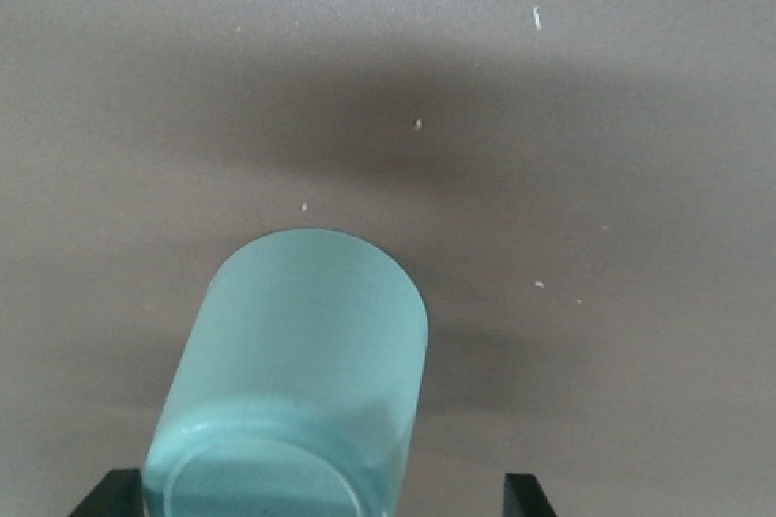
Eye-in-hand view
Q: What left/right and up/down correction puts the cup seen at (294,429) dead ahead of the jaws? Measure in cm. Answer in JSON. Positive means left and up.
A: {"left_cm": 0.4, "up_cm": 3.3}
